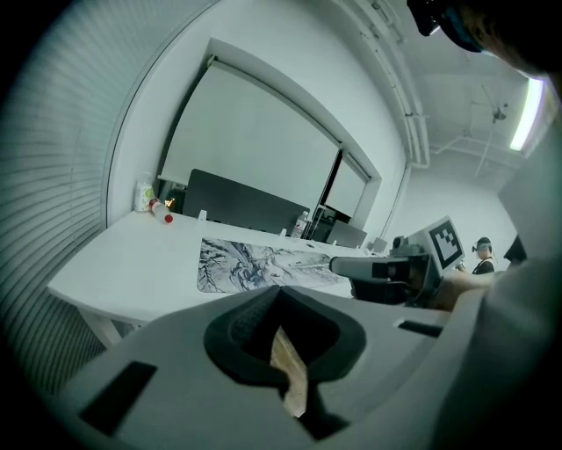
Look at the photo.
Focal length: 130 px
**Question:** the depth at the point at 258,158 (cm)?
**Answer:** The point at 258,158 is at a depth of 85.4 cm.

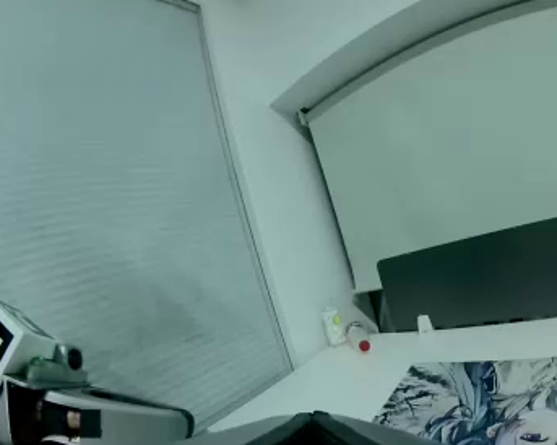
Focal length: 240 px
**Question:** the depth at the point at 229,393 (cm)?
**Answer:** The point at 229,393 is at a depth of 54.5 cm.

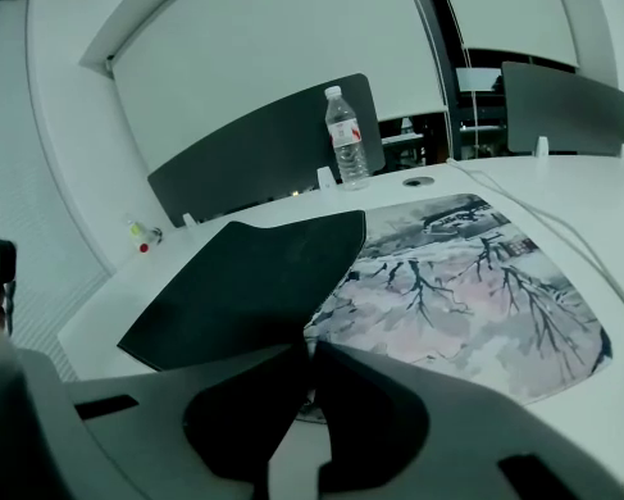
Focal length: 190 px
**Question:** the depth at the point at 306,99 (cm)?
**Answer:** The point at 306,99 is at a depth of 38.8 cm.

